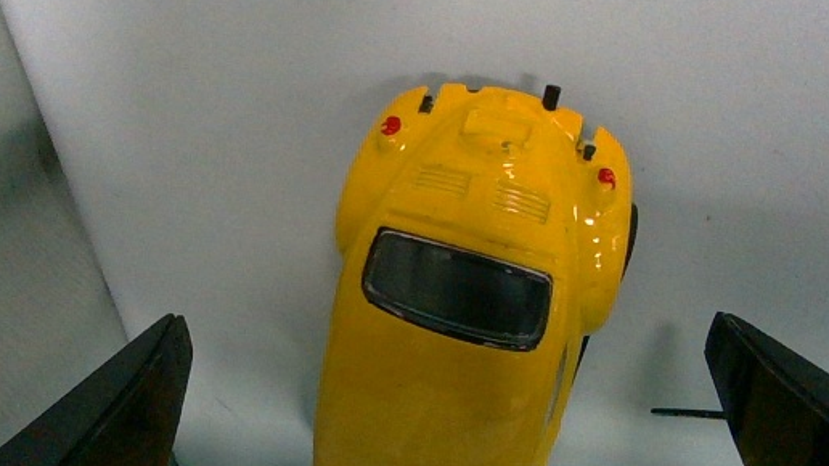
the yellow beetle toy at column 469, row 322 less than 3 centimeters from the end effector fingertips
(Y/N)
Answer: Y
